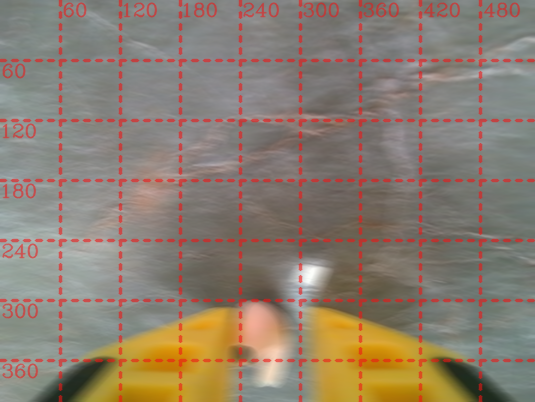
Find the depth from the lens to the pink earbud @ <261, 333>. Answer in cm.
8.5 centimetres
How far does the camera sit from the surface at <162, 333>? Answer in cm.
7.3 centimetres
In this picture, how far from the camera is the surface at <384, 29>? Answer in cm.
6.1 centimetres
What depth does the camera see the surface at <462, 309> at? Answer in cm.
8.1 centimetres
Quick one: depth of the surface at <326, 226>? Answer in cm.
8.0 centimetres
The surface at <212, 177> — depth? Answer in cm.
8.1 centimetres
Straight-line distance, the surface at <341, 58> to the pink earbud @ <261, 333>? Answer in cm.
6.8 centimetres
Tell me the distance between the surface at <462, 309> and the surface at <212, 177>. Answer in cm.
7.0 centimetres
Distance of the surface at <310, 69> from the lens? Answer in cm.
6.7 centimetres
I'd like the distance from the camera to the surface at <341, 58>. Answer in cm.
6.5 centimetres
